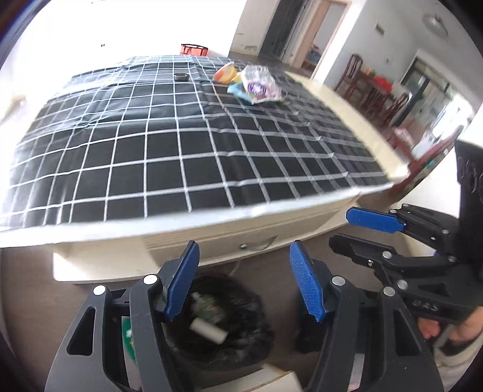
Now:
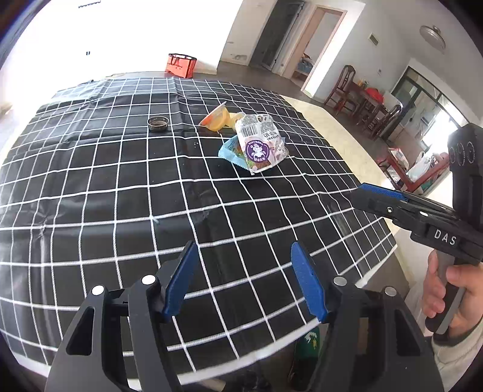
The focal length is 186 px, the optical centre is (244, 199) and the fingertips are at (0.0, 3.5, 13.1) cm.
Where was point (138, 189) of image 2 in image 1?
[166, 106]
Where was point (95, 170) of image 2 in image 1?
[133, 98]
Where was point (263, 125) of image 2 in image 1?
[262, 74]
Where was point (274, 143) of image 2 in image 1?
[270, 85]
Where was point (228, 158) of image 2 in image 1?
[234, 93]
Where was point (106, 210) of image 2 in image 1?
[141, 115]
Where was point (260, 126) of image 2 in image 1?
[258, 73]
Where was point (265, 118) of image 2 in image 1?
[263, 69]
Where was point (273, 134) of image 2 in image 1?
[269, 80]
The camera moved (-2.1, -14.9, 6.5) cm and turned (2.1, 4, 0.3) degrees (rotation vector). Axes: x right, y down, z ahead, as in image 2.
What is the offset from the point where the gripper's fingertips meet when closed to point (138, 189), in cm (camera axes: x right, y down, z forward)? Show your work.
In image 1: (166, 106)
Lens distortion: too large to triangulate
Depth by eye ≈ 22.3 cm
Right of the camera ≈ -14.5 cm
Down from the camera ≈ -1.4 cm
Offset = (right, down, depth) - fingertips = (-14.5, -1.4, 22.3) - (0.0, 3.5, 13.1) = (-14.5, -4.9, 9.2) cm
Is that point where the fingertips would close? no
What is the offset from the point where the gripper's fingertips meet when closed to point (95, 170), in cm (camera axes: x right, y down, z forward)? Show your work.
In image 1: (133, 98)
Lens distortion: too large to triangulate
Depth by eye ≈ 21.1 cm
Right of the camera ≈ -22.4 cm
Down from the camera ≈ -4.4 cm
Offset = (right, down, depth) - fingertips = (-22.4, -4.4, 21.1) - (0.0, 3.5, 13.1) = (-22.4, -7.9, 8.0) cm
Is that point where the fingertips would close? no
